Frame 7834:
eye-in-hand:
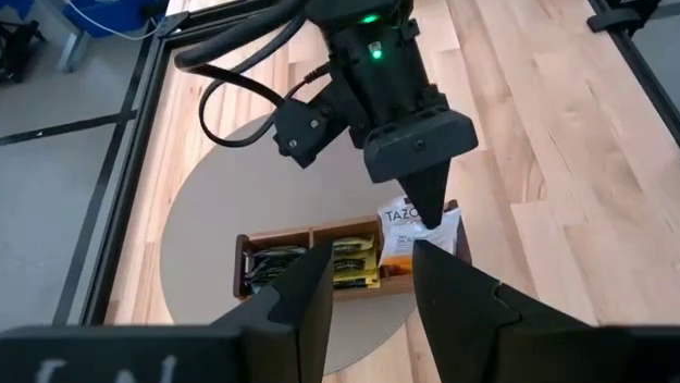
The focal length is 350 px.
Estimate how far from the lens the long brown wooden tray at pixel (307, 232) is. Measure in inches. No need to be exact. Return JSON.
{"value_in": 15}

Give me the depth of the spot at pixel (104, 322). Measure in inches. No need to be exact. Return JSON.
{"value_in": 18}

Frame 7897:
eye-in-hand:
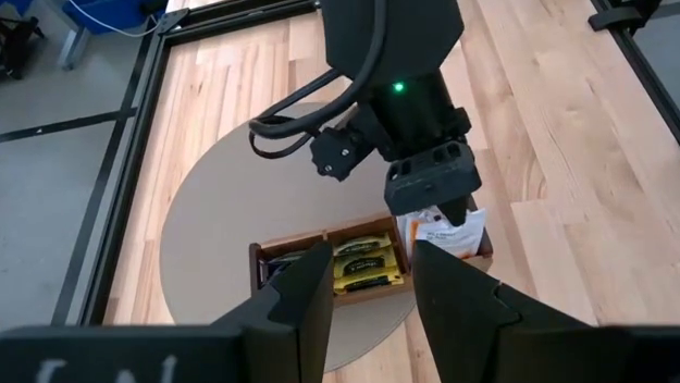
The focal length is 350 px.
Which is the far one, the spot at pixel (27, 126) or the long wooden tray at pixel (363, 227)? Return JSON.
{"value": "spot at pixel (27, 126)"}

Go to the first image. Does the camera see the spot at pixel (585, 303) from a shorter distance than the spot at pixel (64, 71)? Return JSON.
{"value": true}

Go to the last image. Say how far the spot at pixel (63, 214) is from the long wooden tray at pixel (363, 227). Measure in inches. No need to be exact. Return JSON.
{"value_in": 77}

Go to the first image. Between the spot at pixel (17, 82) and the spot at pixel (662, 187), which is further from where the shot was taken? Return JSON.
{"value": "spot at pixel (17, 82)"}

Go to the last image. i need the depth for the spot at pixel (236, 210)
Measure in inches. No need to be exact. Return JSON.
{"value_in": 19}

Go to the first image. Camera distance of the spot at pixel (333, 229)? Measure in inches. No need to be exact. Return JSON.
{"value_in": 15}

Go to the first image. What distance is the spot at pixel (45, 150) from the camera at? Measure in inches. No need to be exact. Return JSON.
{"value_in": 80}

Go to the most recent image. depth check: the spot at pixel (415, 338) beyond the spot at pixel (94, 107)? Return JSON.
{"value": false}

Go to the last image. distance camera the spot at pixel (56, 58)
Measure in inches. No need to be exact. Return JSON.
{"value_in": 97}

